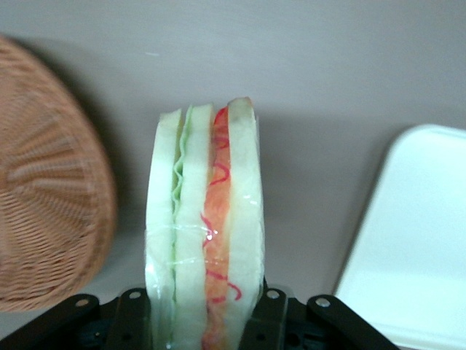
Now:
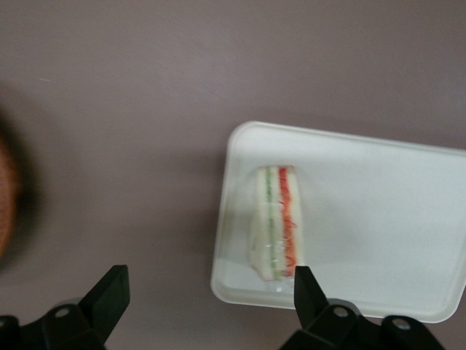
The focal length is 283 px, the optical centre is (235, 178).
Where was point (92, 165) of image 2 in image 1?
hidden
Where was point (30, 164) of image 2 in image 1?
[127, 161]
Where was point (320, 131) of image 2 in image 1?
out of view
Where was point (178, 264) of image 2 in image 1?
[289, 286]
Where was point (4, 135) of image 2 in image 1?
[99, 123]
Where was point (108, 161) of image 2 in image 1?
hidden
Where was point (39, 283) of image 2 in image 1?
hidden
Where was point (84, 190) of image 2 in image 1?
hidden
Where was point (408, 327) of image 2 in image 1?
on the gripper
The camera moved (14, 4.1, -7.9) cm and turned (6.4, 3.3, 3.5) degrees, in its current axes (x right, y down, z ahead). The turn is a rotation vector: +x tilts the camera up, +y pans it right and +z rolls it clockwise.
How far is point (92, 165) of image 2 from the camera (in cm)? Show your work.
Match in image 1: hidden, so can't triangulate
Depth by eye ≈ 37.7 cm
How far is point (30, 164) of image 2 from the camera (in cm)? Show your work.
Match in image 1: (127, 161)
Lens distortion: small
Without the rotation = (127, 161) rotated by (-6.4, -3.3, -3.5) degrees = (108, 200)
Disparity in x = 108 − 30 = 78 px
Pixels from centre = 108 − 235 = -127 px
Depth = (focal length × move right − pixels from centre × move ahead) / disparity = (283 × 14 − (-127) × (-7.9)) / 78 = (3962 − 1003.3) / 78 = 2958.7 / 78 = 37.9 cm
